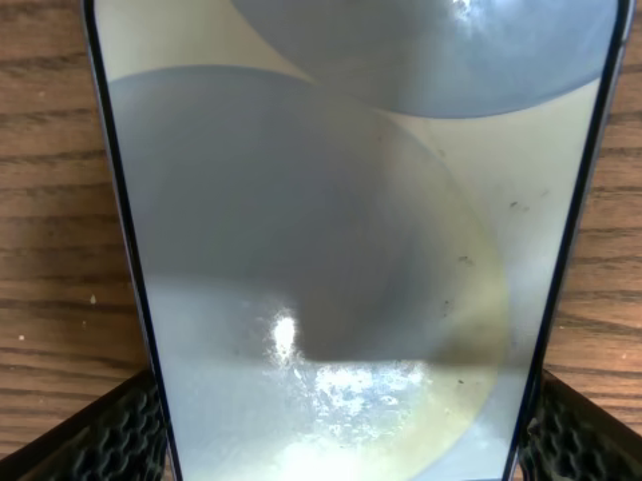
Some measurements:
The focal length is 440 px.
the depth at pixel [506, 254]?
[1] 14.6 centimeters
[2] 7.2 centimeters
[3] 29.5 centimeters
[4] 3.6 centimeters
2
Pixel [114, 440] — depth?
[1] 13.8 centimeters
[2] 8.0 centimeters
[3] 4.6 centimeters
2
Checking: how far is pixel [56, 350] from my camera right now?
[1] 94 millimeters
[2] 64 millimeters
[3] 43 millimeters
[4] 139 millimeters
1
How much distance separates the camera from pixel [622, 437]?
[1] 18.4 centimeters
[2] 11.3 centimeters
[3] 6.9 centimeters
3
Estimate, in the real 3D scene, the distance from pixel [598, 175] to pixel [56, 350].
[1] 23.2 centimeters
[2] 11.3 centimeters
2
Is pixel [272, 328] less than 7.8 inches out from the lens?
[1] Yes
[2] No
1
